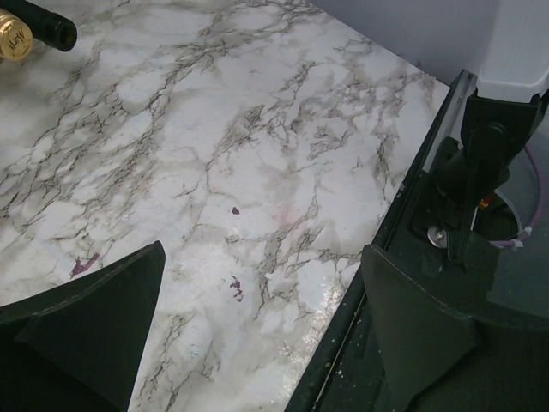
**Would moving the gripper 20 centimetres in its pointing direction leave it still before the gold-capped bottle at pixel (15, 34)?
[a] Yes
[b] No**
[b] No

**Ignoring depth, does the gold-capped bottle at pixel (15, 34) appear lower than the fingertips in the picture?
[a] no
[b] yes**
[a] no

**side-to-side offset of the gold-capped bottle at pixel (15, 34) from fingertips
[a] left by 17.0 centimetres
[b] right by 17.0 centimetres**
[a] left by 17.0 centimetres

